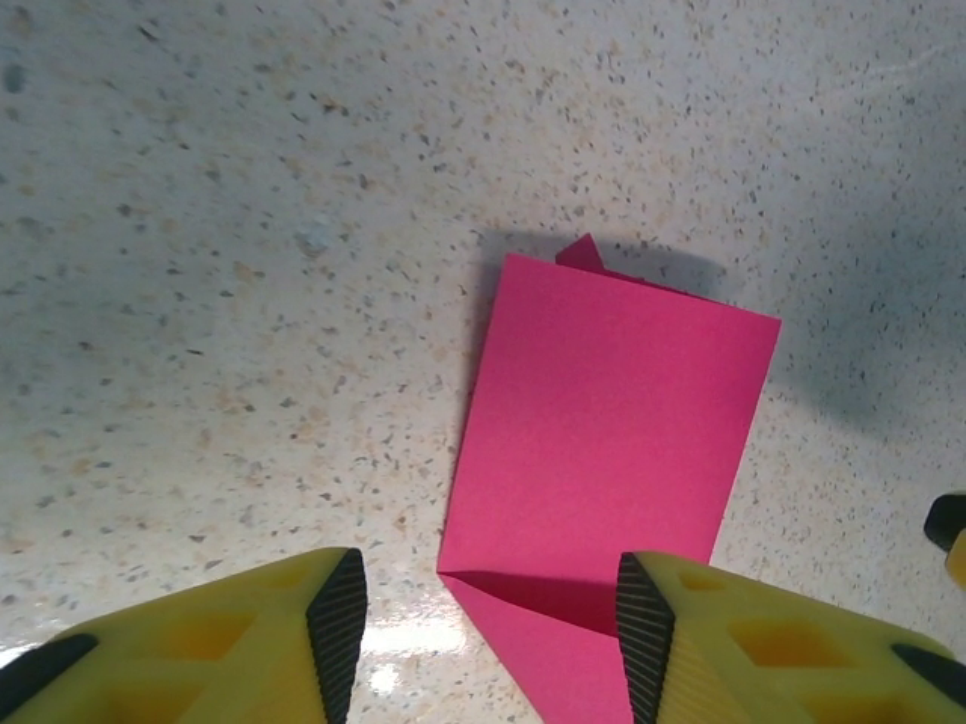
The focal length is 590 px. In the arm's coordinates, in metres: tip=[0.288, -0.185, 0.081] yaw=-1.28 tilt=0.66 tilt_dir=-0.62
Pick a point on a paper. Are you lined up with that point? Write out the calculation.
Paper: at (615, 395)
Going straight down, the gripper lands at: (349, 470)
Offset right in the image ~ 0.074 m
Offset up in the image ~ 0.017 m
Image right, in the arm's axes = (cos(yaw), sin(yaw)) = (cos(-1.28), sin(-1.28)) = (0.287, -0.958)
Image up, in the arm's axes = (-sin(yaw), cos(yaw)) = (0.958, 0.287)
Move = offset right * image right + offset up * image up = 0.074 * (0.287, -0.958) + 0.017 * (0.958, 0.287) = (0.038, -0.066) m
Target = tip + move = (0.288, -0.185) + (0.038, -0.066) = (0.326, -0.251) m
Length of the move = sqrt(0.038**2 + (-0.066)**2) = 0.076 m
Lined up (within 0.02 m)? 0.076 >= 0.02, so no
